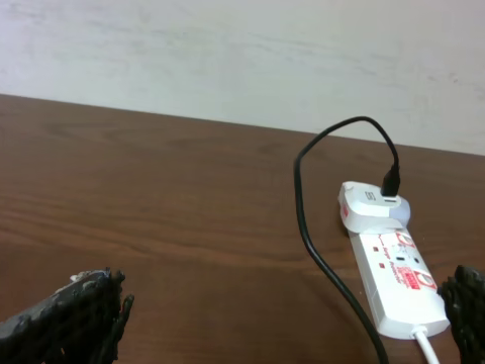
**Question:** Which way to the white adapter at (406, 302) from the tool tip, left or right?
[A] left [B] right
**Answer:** [B]

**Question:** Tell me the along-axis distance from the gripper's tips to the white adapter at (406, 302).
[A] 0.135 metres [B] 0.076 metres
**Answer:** [A]

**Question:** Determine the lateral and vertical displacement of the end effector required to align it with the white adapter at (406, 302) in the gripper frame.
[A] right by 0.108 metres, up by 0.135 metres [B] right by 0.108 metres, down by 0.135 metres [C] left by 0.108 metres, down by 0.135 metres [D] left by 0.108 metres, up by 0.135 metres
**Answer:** [B]

